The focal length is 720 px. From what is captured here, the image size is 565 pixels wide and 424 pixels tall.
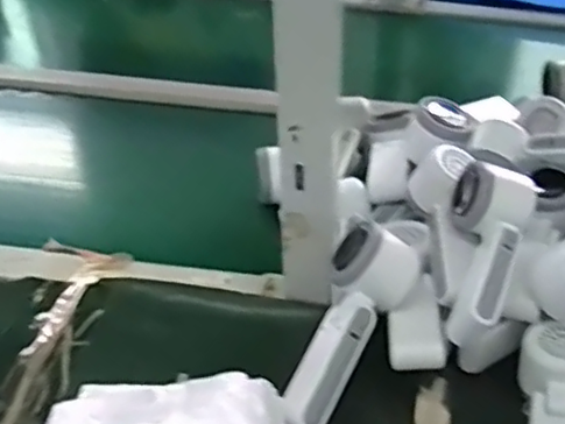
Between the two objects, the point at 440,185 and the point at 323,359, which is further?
the point at 440,185

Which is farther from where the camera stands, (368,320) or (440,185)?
(440,185)

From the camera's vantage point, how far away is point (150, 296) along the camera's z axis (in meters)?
0.613

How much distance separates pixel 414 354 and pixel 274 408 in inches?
4.31

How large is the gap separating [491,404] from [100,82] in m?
0.653

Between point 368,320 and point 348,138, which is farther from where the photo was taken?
point 348,138

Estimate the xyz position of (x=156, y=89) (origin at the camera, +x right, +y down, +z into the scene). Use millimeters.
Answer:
(-160, -157, 961)

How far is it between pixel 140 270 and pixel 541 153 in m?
0.383

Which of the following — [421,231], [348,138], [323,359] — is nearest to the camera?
[323,359]

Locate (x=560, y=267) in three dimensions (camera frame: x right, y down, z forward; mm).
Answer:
(210, 42, 526)

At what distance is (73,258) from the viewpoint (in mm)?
696

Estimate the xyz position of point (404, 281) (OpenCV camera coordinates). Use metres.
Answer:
(0.095, 0.054, 0.554)

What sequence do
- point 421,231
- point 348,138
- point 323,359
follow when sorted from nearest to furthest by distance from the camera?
point 323,359, point 421,231, point 348,138

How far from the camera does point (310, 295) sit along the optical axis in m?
0.631

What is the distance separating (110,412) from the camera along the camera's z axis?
49.9 centimetres

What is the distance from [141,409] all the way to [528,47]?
1.316m

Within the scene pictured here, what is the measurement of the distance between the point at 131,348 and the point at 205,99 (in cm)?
43.2

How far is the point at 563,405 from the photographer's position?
0.491 meters

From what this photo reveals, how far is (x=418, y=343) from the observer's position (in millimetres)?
532

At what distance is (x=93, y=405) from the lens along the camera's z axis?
19.97 inches

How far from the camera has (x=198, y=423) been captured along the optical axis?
0.487m

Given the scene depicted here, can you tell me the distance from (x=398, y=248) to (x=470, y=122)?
0.202 meters

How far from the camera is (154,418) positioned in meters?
0.490
